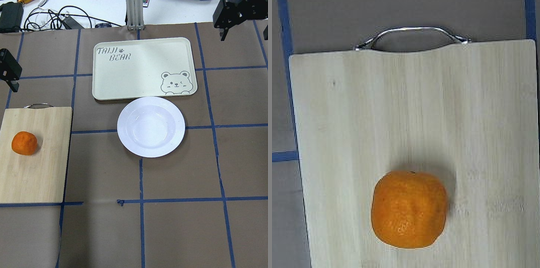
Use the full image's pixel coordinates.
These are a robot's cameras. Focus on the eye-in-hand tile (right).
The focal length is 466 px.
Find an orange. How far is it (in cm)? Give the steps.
Pixel: (410, 209)
Endpoints: (405, 247), (414, 171)
Span in pixels = sqrt((414 - 405)**2 + (247 - 171)**2) = 77 px
Physical span ~ 7.1 cm
Depth = focal length * physical span / span in pixels = 466 * 7.1 / 77 = 43.0 cm
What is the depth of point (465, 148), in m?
0.466
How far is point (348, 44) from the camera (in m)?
0.458
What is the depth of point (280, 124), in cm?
47.4
